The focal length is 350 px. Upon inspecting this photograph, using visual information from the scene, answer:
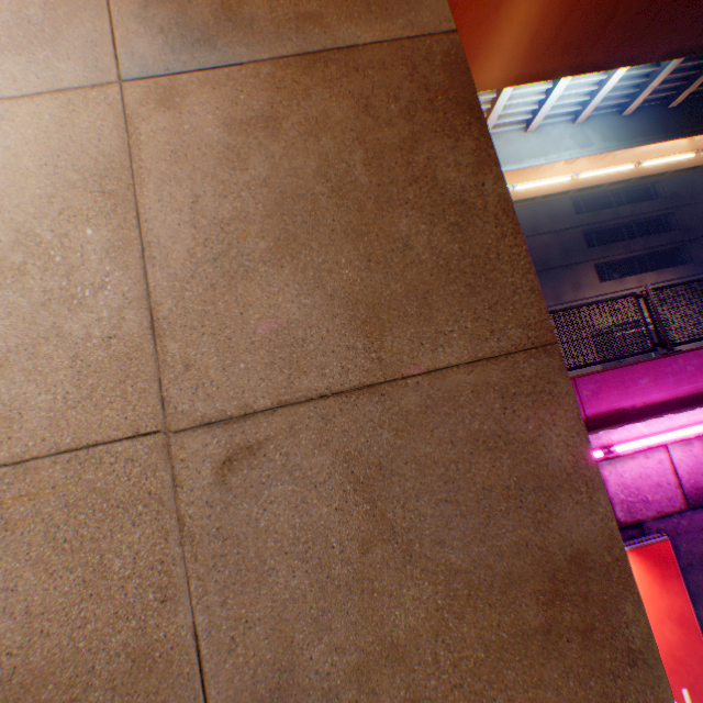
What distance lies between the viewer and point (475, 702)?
45.8 inches

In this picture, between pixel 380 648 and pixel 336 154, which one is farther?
pixel 336 154

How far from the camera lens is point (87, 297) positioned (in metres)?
1.34

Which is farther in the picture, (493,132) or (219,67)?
(493,132)

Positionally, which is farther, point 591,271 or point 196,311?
point 591,271

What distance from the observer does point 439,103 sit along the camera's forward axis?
1.54 metres

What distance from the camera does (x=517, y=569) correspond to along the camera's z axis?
1235 millimetres

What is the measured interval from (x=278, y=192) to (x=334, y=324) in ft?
1.97

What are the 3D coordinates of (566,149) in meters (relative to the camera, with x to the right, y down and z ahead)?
(7.24, -6.79, 11.84)

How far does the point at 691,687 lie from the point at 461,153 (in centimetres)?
777

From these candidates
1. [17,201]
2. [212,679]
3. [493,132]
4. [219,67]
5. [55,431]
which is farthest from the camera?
[493,132]

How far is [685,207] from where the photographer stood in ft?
97.9

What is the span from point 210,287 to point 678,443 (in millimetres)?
7306

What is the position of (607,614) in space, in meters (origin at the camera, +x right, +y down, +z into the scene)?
(0.89, 0.92, 1.22)

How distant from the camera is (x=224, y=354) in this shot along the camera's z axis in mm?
1323

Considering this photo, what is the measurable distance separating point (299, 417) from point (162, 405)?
50 centimetres

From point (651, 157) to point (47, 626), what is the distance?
731 inches

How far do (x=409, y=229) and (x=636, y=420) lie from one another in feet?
20.3

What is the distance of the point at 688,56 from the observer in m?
8.52

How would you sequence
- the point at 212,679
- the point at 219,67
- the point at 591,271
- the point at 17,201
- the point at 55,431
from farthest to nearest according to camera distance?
the point at 591,271 → the point at 219,67 → the point at 17,201 → the point at 55,431 → the point at 212,679

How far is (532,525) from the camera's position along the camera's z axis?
1.26 meters

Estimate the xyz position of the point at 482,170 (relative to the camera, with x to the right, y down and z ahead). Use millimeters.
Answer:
(558, -769, 1495)

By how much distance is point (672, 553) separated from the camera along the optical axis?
17.0 feet
